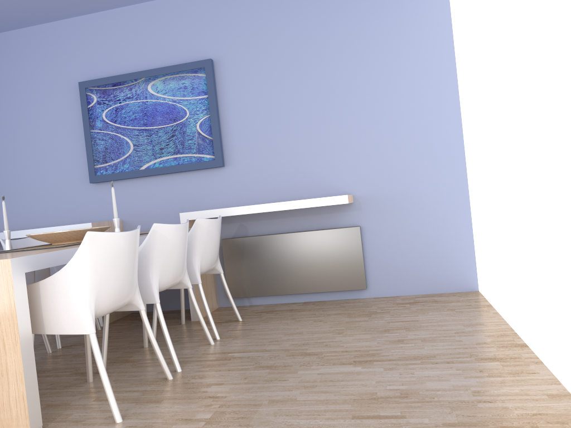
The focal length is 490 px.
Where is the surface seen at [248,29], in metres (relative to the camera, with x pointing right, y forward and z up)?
(-0.31, 4.11, 1.53)

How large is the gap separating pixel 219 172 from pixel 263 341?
5.56 feet

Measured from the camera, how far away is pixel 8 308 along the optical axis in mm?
1962

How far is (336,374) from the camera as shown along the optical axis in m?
2.31

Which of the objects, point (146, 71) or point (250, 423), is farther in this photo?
point (146, 71)

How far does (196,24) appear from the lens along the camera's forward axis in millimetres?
4204

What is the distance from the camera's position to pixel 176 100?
165 inches

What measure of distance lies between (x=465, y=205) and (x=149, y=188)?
2651mm

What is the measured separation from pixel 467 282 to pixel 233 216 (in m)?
1.95

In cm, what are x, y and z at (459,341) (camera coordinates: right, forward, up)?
(92, 261, -67)

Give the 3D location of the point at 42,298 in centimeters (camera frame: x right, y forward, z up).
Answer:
(-103, 211, -36)

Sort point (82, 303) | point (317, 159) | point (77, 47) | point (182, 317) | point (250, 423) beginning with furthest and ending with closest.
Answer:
point (77, 47) → point (317, 159) → point (182, 317) → point (82, 303) → point (250, 423)

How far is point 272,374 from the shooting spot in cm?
240

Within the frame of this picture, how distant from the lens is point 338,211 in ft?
13.1

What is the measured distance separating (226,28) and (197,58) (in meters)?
0.35

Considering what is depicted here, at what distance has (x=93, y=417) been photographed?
2.10m

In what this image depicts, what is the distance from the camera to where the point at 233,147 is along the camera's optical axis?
4.18m

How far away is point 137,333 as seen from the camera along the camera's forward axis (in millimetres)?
3597

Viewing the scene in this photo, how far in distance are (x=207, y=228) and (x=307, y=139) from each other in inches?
49.2

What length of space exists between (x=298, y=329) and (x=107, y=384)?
4.69ft

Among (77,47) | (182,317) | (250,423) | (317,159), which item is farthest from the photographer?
(77,47)

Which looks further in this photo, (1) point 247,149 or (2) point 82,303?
(1) point 247,149

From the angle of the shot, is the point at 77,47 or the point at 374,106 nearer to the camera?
the point at 374,106
